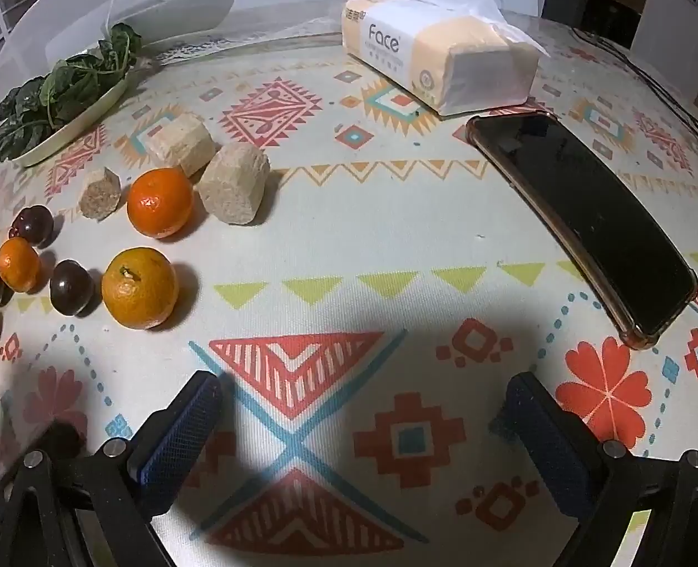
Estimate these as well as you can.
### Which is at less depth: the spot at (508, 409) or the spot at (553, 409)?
spot at (553, 409)

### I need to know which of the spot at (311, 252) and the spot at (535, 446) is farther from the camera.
spot at (311, 252)

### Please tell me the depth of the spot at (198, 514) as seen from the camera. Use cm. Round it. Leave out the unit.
9

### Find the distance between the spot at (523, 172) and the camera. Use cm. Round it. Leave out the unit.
15

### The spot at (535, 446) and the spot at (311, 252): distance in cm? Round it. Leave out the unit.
11

